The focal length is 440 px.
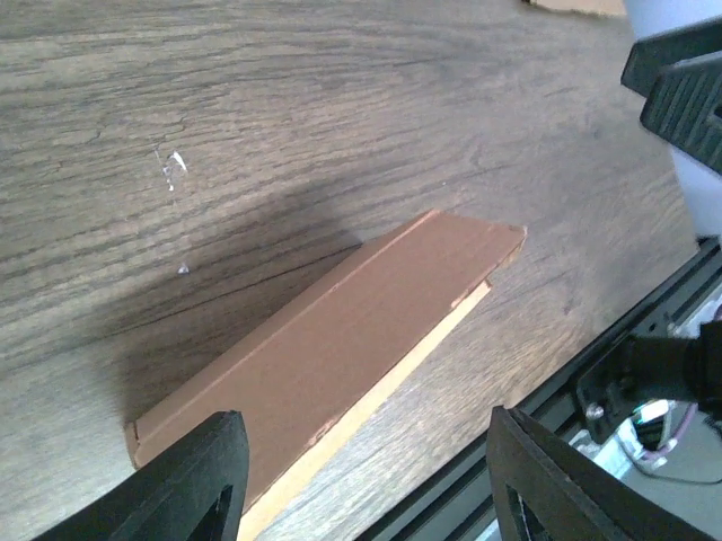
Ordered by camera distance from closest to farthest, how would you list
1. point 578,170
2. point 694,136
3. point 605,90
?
point 694,136 → point 578,170 → point 605,90

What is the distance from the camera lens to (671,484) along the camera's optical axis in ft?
1.61

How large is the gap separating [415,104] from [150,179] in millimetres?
214

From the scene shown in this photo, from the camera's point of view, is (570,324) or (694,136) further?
(570,324)

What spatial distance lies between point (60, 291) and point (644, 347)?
481mm

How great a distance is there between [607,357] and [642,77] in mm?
346

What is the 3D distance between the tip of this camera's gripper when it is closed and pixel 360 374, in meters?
0.07

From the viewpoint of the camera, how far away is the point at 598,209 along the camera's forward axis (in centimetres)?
48.0

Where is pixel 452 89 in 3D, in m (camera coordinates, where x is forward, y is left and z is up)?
(0.383, -0.076, 0.161)

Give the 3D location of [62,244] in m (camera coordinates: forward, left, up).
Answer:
(0.221, 0.153, 0.015)

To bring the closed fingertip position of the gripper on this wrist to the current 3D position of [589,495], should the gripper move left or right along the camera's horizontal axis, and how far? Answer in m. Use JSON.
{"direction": "right", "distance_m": 0.029}

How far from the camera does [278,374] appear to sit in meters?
0.18

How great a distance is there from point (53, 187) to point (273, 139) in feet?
0.42

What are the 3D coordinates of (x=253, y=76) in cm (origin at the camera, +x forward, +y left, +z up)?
(28.7, 7.3, 13.0)

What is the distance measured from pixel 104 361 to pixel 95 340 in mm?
11

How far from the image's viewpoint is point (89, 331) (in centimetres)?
22.3

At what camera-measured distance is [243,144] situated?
0.28m

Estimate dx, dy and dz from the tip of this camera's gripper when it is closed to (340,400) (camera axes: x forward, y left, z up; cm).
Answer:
(5.9, 0.9, -0.9)

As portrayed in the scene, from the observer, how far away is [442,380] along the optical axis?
1.113 ft

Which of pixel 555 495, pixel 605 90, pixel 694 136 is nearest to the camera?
pixel 555 495

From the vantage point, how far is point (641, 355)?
42.9cm

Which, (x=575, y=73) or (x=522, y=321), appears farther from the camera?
(x=575, y=73)

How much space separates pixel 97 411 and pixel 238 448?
0.17 meters

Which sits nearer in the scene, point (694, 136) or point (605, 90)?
point (694, 136)

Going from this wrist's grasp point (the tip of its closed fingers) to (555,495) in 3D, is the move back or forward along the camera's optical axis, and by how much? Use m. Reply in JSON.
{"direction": "back", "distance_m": 0.031}

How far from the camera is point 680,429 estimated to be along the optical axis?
0.50 m

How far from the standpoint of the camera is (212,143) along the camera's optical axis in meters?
0.27
